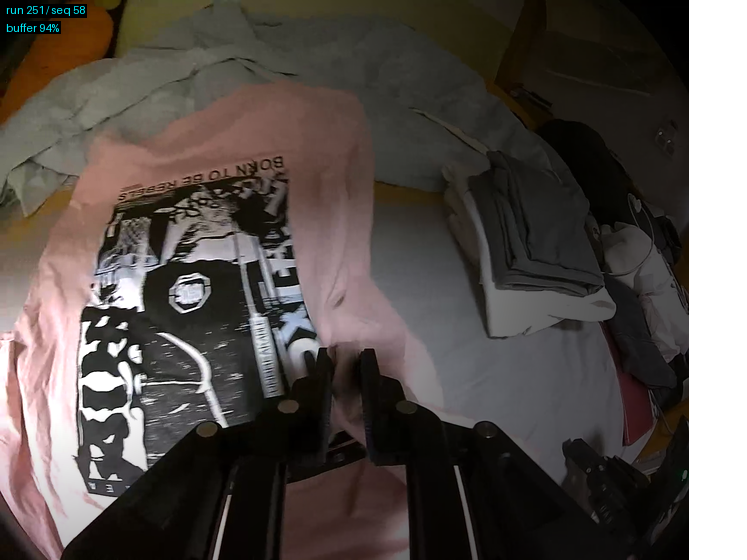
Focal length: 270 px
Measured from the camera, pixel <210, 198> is 27.2 centimetres away.
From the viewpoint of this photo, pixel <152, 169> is 25.8 centimetres away.
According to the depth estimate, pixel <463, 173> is 30.8 centimetres from the camera.
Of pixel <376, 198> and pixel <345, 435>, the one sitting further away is pixel <376, 198>.
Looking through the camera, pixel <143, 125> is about 26.5 centimetres away.
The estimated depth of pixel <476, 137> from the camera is 41.5 centimetres.
